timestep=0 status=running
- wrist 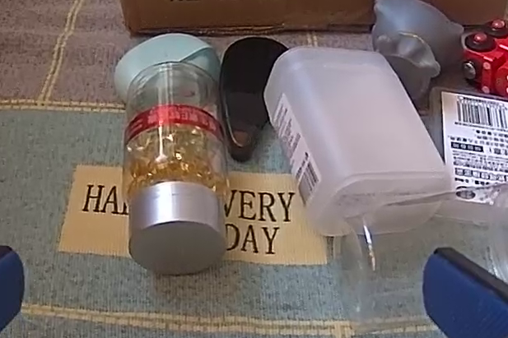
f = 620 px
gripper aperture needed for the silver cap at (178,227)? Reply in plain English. Best guess: 0.037 metres.
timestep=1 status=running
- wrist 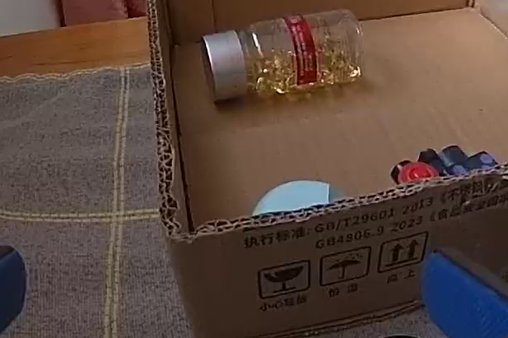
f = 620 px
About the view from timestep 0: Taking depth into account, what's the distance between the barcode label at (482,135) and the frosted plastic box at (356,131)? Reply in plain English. Roughly 0.093 metres.
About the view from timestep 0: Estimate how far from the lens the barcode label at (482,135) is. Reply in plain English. Around 0.307 metres.
